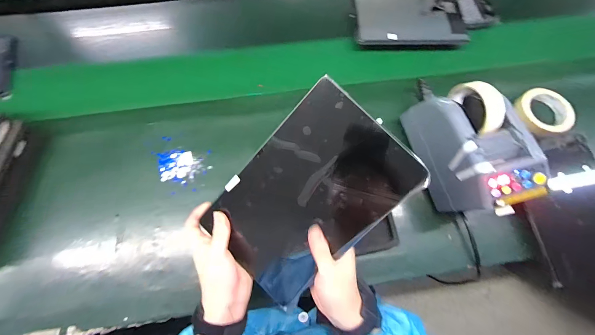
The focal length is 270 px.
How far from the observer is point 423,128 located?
0.48 metres

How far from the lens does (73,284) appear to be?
1.471 ft

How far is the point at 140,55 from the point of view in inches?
25.81

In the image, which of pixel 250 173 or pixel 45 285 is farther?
pixel 45 285

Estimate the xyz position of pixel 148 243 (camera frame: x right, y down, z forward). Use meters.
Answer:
(-0.261, 0.133, 0.477)

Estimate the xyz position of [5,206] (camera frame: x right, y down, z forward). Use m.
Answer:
(-0.502, 0.068, 0.468)

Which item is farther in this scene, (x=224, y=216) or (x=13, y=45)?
(x=13, y=45)

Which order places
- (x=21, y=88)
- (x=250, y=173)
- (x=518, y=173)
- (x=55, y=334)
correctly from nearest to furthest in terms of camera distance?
(x=250, y=173) < (x=518, y=173) < (x=55, y=334) < (x=21, y=88)

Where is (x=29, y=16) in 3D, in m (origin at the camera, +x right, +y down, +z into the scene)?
(-0.601, -0.338, 0.610)

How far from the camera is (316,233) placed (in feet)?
1.06

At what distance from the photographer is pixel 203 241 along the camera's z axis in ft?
1.18

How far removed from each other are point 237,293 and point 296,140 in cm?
20.5

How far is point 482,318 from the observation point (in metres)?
1.07

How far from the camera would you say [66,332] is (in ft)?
1.41

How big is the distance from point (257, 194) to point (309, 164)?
8.0 centimetres

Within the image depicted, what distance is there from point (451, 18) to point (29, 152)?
2.931 feet

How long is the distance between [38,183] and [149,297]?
290 millimetres

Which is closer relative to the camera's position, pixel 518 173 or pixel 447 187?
pixel 518 173

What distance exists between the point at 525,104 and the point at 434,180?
0.29m

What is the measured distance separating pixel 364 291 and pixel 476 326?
3.260 ft

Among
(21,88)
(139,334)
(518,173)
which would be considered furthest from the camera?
(139,334)

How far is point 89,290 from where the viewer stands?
45.0 cm

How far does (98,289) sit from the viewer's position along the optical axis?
1.476ft
